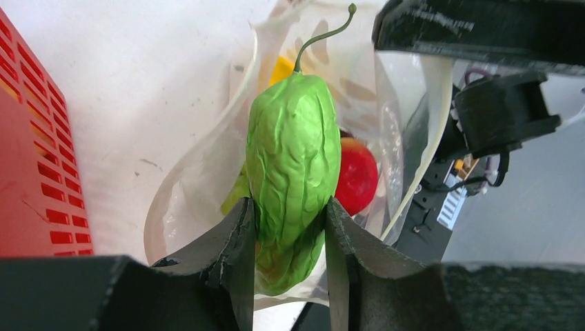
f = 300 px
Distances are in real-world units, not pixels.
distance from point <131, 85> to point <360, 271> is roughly 13.5 inches
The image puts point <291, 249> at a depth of 5.1 inches.
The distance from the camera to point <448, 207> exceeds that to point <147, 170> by 3.6 inches.
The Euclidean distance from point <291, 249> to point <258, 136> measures 2.0 inches.
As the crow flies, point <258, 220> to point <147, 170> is 9.2 inches.
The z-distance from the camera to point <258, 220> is 5.1 inches.
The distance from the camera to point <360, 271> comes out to 2.7 inches.
